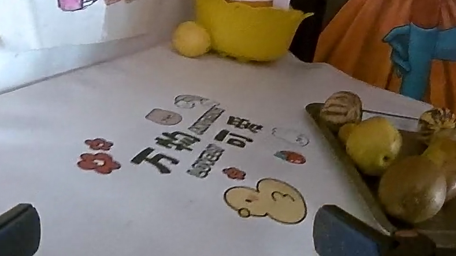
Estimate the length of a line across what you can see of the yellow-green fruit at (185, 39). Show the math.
Physical size ≈ 6.0 cm
Opposite edges: (172, 39), (210, 39)
Size in the image = 210 − 172 = 38 px
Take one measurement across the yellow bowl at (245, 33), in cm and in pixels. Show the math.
Physical size ≈ 16.9 cm
Opposite edges: (196, 14), (291, 41)
Size in the image = √((291 − 196)² + (41 − 14)²) = 99 px
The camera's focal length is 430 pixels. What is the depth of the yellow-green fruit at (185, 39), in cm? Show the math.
Distance from the camera = focal length × physical size ÷ size in the image = 430 × 6.0 ÷ 38 = 67.9 cm
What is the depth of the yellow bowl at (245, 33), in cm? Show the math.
Distance from the camera = focal length × physical size ÷ size in the image = 430 × 16.9 ÷ 99 = 73.4 cm
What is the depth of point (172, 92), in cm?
50.2
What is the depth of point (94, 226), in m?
0.238
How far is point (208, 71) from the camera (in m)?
0.616
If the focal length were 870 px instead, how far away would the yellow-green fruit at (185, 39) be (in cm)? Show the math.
Distance from the camera = focal length × physical size ÷ size in the image = 870 × 6.0 ÷ 38 = 137.4 cm
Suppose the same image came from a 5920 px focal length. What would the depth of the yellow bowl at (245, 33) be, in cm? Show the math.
Distance from the camera = focal length × physical size ÷ size in the image = 5920 × 16.9 ÷ 99 = 1010.6 cm
